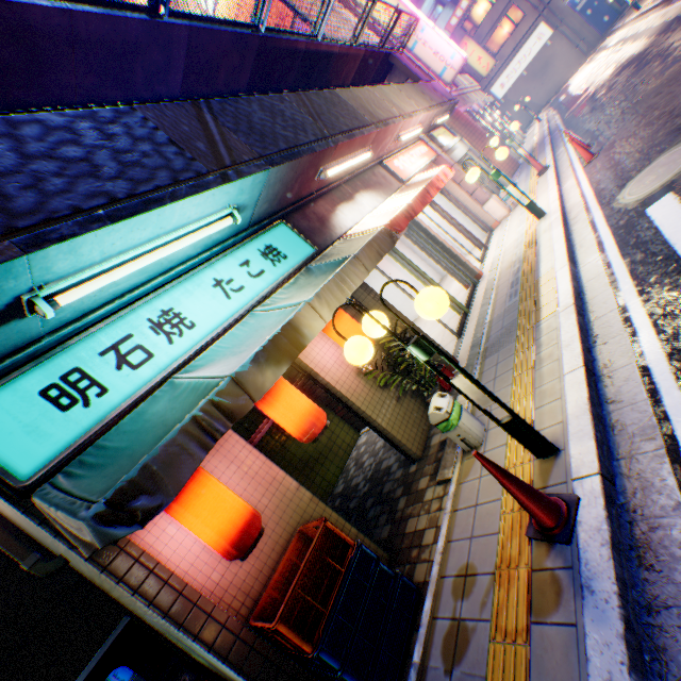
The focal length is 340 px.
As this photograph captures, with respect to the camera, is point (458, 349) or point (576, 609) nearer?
point (576, 609)

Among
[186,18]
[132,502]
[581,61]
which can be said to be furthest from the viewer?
[581,61]

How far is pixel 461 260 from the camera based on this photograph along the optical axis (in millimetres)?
9141

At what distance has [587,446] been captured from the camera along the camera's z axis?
2922 millimetres

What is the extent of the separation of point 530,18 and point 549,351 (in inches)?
1708

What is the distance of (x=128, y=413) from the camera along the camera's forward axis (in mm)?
3066

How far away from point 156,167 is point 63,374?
2046 mm

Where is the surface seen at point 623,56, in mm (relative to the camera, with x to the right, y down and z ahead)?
(13444, -13494, 16203)

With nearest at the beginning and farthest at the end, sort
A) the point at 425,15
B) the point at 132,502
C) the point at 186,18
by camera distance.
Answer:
the point at 132,502, the point at 186,18, the point at 425,15

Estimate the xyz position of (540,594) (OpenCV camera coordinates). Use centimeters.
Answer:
(142, 180, 242)

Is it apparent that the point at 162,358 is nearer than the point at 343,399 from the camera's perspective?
Yes

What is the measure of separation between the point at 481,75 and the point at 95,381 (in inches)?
1405

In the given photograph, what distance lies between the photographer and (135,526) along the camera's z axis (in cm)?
202

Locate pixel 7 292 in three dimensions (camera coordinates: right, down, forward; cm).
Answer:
(-225, -33, 230)

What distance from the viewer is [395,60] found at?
13344 mm

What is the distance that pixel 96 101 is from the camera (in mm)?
5195

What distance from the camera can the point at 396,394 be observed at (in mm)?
5727

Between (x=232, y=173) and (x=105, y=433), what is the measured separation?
115 inches

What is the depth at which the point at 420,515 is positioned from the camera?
14.0 feet

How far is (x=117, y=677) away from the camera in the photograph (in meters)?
2.84

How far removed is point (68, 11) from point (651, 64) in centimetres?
1554

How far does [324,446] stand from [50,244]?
6.77 meters
